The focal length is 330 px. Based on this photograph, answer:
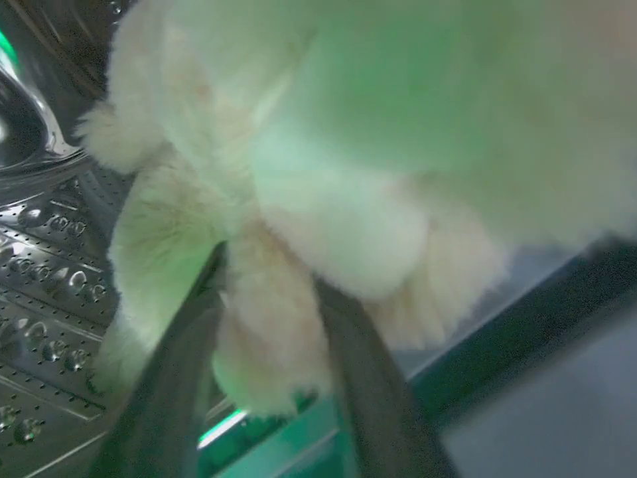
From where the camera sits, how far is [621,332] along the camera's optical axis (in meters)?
0.07

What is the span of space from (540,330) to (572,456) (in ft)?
0.09

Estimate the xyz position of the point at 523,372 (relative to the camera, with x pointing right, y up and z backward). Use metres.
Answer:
(0.047, -0.031, -0.081)

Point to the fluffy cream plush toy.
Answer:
(359, 133)

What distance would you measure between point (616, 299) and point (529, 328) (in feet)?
0.06

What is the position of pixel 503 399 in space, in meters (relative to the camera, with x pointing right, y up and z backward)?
(0.043, -0.038, -0.082)

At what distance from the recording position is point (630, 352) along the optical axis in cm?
7.3

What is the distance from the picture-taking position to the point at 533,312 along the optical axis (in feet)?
0.28

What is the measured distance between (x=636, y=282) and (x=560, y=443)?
3.8 cm

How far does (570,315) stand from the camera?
7.9 centimetres

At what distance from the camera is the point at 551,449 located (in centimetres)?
7.7

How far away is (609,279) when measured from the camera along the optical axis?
0.251ft

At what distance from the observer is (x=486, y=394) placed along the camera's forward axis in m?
0.08

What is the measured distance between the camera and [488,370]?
84mm
